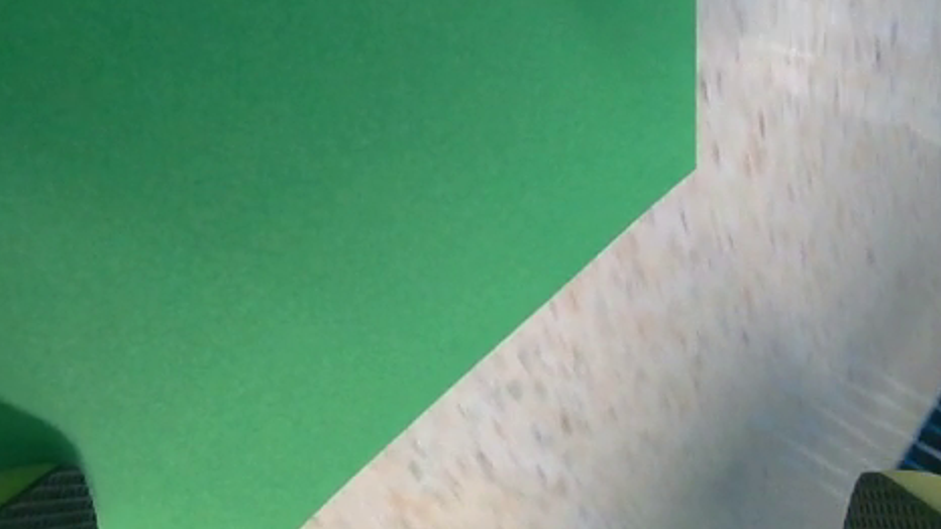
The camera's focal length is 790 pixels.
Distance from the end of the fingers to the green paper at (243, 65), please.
Something like 0.057 metres.
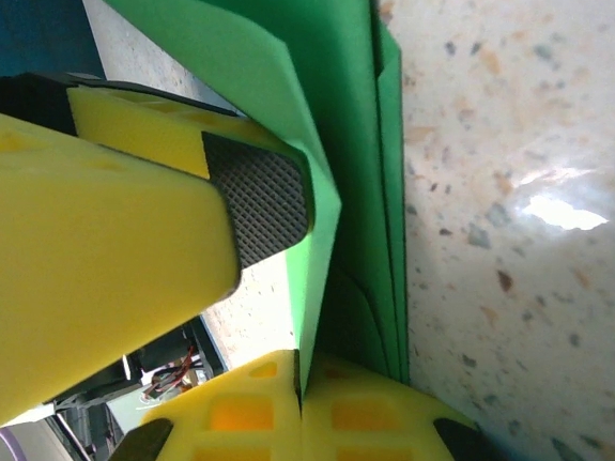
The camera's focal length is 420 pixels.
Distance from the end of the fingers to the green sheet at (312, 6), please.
Something like 0.073 metres.
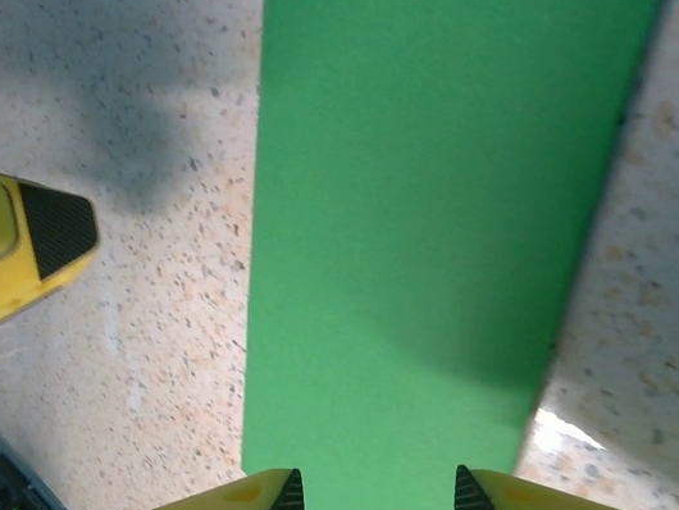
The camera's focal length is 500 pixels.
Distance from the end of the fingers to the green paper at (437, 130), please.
Something like 0.076 metres.
